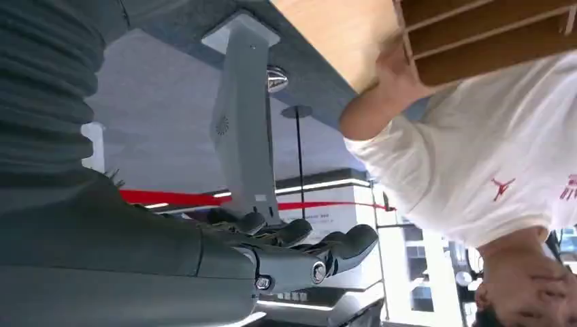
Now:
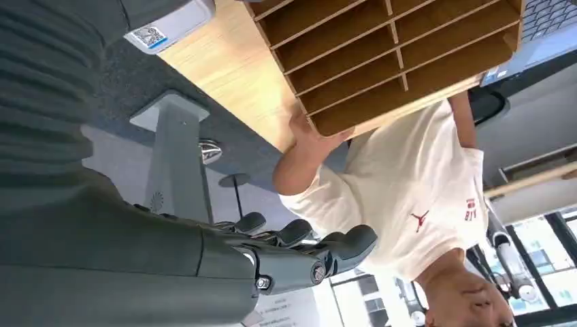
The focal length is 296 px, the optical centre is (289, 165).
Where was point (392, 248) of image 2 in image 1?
[459, 212]
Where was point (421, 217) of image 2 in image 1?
[503, 185]
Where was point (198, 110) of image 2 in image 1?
[269, 34]
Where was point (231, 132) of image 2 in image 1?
[300, 61]
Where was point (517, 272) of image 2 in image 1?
out of view
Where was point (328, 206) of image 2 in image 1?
[396, 156]
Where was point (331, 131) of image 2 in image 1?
[438, 81]
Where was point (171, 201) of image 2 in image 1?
[235, 129]
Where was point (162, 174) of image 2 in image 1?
[229, 98]
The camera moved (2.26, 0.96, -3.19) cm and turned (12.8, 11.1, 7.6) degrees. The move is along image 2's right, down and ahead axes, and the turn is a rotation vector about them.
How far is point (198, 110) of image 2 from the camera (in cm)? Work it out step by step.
Same point in image 1: (269, 34)
Lens distortion: small
With the camera's turn undone = (269, 34) rotated by (-12.8, -11.1, -7.6) degrees = (201, 111)
Disparity in x = 201 − 198 = 3 px, too small to triangulate
Depth ≈ 159.6 cm
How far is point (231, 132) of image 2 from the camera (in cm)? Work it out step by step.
Same point in image 1: (300, 61)
Lens distortion: small
With the camera's turn undone = (300, 61) rotated by (-12.8, -11.1, -7.6) degrees = (234, 133)
Disparity in x = 234 − 231 = 3 px, too small to triangulate
Depth ≈ 196.6 cm
